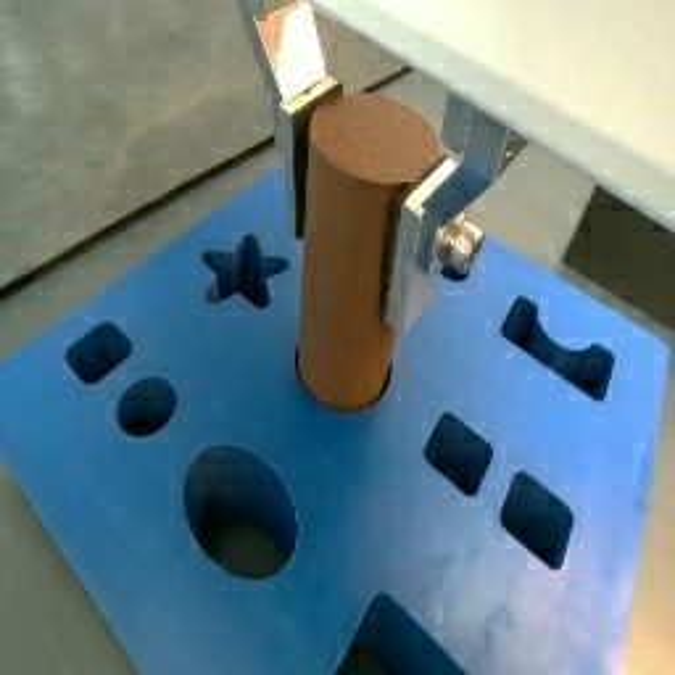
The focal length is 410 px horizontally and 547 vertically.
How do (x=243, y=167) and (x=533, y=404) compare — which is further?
(x=243, y=167)

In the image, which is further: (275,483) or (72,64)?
(72,64)

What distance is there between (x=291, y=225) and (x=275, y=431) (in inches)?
2.31

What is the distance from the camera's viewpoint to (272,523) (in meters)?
0.17

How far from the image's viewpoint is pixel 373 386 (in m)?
0.16

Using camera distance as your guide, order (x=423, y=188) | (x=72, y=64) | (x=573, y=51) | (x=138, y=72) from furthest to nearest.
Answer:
(x=138, y=72) > (x=72, y=64) > (x=423, y=188) > (x=573, y=51)

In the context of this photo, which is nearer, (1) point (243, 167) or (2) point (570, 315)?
(2) point (570, 315)

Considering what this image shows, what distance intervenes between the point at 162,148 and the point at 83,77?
6.0 centimetres

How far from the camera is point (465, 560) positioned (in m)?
0.14

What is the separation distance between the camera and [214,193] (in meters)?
0.34

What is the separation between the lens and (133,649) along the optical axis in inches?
4.60

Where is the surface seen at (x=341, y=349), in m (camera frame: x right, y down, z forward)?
(0.004, 0.002, 0.147)

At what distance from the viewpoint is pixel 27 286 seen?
0.27 m

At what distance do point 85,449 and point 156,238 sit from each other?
0.18m

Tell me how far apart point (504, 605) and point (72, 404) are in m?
0.16

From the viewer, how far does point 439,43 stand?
0.247ft

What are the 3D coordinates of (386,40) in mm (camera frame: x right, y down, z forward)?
(12, -46, 84)

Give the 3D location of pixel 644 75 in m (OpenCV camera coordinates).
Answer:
(0.046, -0.029, 0.060)

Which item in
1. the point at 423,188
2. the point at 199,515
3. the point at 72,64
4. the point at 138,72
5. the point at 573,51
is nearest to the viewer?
the point at 573,51

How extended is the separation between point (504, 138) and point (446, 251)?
0.098 feet

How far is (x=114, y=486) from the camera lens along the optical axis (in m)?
0.14

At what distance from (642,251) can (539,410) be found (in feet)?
0.61

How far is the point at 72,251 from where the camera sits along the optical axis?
28.8cm
